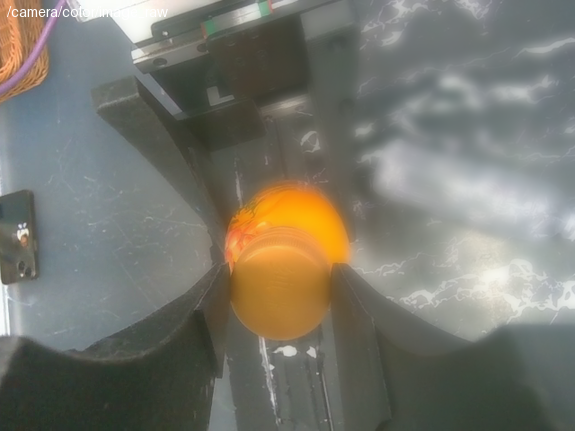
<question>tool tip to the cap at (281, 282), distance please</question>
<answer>6 mm.</answer>
